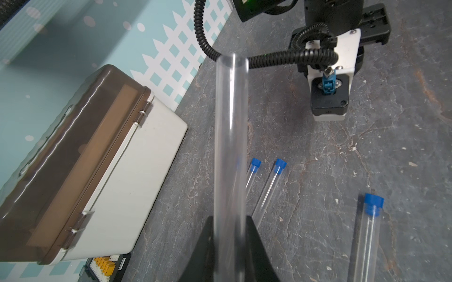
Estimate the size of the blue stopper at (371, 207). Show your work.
Physical size ≈ 2.2 cm
Edges: (370, 215), (375, 195)
Size in pixels = √((375 - 370)² + (215 - 195)²) = 21 px
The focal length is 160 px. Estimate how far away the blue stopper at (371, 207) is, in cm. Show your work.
Distance from the camera = focal length × physical size / size in pixels = 160 × 2.2 / 21 = 16.8 cm
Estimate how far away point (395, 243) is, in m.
0.160
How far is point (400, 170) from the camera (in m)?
0.182
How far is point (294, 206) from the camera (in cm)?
22.2
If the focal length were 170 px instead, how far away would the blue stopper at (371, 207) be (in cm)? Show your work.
Distance from the camera = focal length × physical size / size in pixels = 170 × 2.2 / 21 = 17.8 cm
